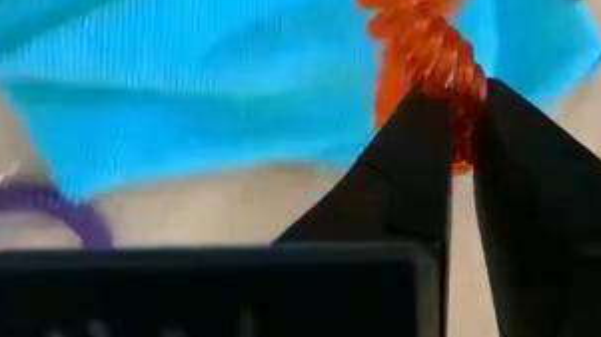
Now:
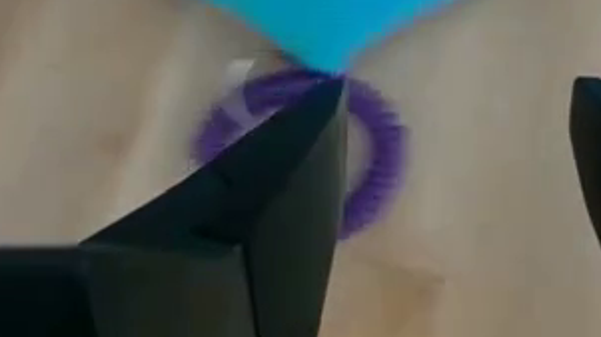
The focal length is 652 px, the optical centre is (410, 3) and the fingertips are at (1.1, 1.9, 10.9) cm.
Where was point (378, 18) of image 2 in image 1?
[128, 173]
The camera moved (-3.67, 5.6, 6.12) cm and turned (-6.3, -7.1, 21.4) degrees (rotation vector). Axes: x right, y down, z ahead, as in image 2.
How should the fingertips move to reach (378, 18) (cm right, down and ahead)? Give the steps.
Match in image 1: (128, 173)
Lens distortion: small
With the camera's turn undone = (128, 173) rotated by (6.3, 7.1, -21.4) degrees = (286, 165)
Parallax in y = 165 - 18 = 147 px
Pixels from centre = 165 - 3 = 162 px
Depth = (focal length * move down - pixels from centre * move ahead) / parallax = (652 * 5.6 - 162 * 6.12) / 147 = (3651.2 - 991.44) / 147 = 2659.76 / 147 = 18.1 cm
Right of the camera = (x - centre x) * depth / focal length = (378 - 410) * 18.1 / 652 = -0.9 cm
Down from the camera = (y - centre y) * depth / focal length = (18 - 3) * 18.1 / 652 = 0.4 cm
Offset = (right, down, depth) - fingertips = (-0.9, 0.4, 18.1) - (1.1, 1.9, 10.9) = (-2.0, -1.5, 7.2) cm
Between the fingers? no
